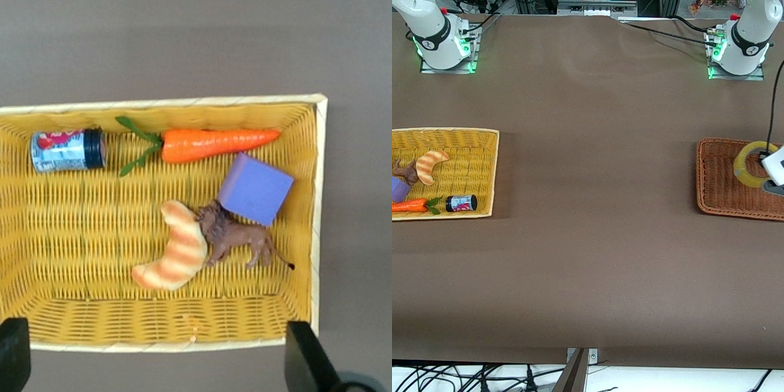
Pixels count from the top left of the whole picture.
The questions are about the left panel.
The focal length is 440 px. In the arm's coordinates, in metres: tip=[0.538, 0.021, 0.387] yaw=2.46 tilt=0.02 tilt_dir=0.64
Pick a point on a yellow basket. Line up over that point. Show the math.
Yellow basket: at (144, 109)
Spot straight below the gripper: (180, 178)
Error right in the picture ≈ -0.037 m
Error up in the picture ≈ 0.085 m
Picture right, in the arm's axes = (cos(yaw), sin(yaw)) = (cos(2.46), sin(2.46)) = (-0.777, 0.630)
Picture up, in the arm's axes = (-sin(yaw), cos(yaw)) = (-0.630, -0.777)
Move = error right · picture right + error up · picture up = -0.037 · (-0.777, 0.630) + 0.085 · (-0.630, -0.777) = (-0.025, -0.089) m
Target = tip + move = (0.538, 0.021) + (-0.025, -0.089) = (0.513, -0.068) m
Distance to move = √((-0.025)² + (-0.089)²) = 0.092 m
Already lined up (within 0.02 m)? 0.092 ≥ 0.02, so no
